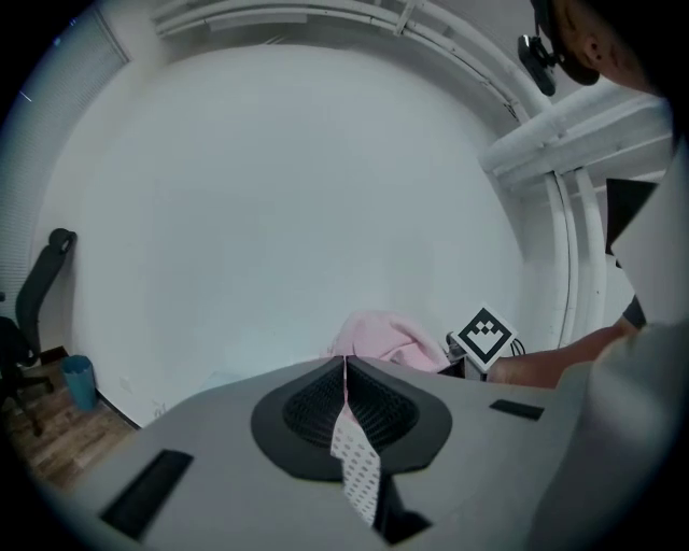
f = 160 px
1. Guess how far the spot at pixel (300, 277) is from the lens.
approximately 49.4 cm
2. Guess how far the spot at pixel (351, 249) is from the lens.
approximately 52.5 cm
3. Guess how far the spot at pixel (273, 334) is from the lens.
approximately 47.5 cm
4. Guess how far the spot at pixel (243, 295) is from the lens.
approximately 46.0 cm
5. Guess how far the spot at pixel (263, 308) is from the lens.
approximately 47.1 cm
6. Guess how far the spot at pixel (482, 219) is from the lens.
approximately 65.9 cm
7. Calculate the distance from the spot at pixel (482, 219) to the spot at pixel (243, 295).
approximately 110.0 cm
